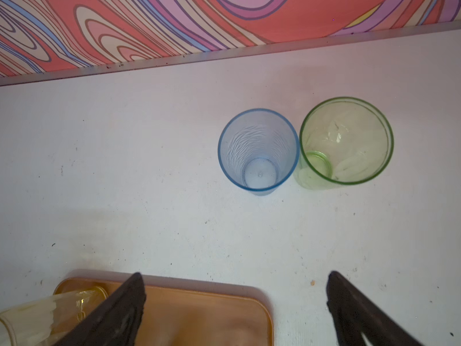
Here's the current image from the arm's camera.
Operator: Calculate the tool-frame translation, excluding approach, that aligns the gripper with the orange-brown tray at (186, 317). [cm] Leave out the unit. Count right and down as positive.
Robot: -6.9, 24.1
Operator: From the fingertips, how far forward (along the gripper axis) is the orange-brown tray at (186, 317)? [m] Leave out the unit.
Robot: 0.115
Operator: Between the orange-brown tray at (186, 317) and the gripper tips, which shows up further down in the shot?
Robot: the orange-brown tray at (186, 317)
